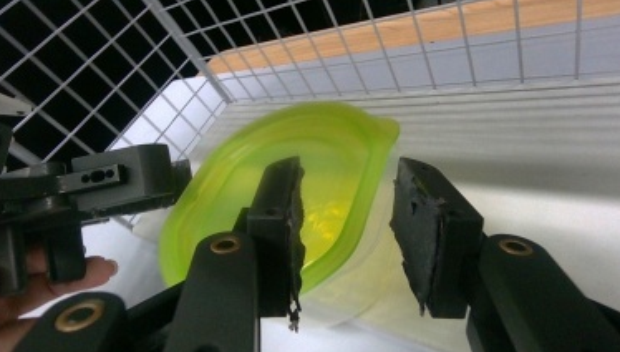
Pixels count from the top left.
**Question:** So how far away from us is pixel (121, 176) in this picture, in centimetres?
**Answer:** 15.8 cm

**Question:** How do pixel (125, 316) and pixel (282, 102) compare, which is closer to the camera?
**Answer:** pixel (125, 316)

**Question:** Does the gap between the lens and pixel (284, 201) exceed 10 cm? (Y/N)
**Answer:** N

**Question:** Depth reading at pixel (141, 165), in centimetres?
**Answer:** 16.0 cm

